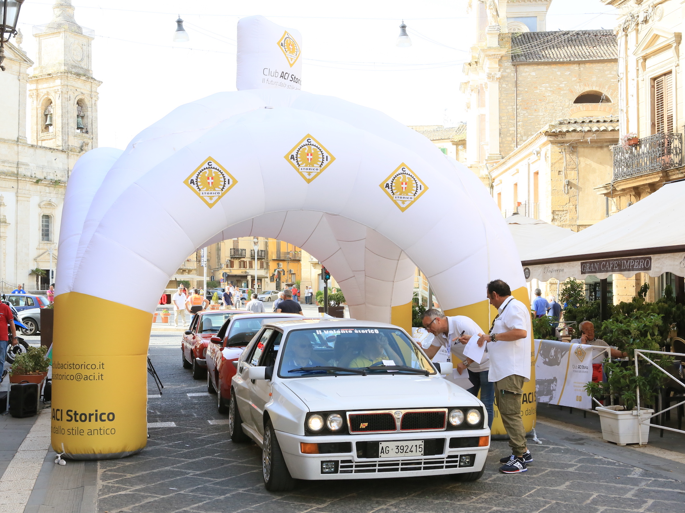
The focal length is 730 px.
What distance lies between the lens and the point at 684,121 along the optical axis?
18331 millimetres

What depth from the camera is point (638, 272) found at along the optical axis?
9.41m

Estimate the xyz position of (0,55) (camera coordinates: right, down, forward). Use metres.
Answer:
(-4.63, -2.72, 9.75)

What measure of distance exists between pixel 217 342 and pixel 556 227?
865cm

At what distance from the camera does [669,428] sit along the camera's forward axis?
8121 millimetres

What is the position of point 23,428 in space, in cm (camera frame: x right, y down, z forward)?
(-408, 220, 922)

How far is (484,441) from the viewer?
583cm

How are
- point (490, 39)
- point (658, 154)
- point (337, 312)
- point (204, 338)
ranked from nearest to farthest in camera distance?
point (204, 338), point (658, 154), point (337, 312), point (490, 39)

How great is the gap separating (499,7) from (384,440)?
39.1m

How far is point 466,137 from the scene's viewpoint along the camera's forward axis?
49.6 meters

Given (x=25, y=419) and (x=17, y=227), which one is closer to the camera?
(x=25, y=419)

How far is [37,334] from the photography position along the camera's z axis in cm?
2630

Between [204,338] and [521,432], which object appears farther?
[204,338]

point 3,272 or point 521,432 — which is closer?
point 521,432

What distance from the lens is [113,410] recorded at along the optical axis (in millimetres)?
7147

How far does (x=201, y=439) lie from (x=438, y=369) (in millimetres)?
3138

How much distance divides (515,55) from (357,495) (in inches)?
1488

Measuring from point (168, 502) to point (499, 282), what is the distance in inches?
139

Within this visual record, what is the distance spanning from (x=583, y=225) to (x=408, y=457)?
2701 cm

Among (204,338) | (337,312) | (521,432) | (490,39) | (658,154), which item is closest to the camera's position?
(521,432)

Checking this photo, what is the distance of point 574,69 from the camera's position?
129 feet

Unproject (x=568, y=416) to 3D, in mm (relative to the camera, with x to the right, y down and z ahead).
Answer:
(3189, 2260, 10324)

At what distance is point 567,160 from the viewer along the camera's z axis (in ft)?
98.8
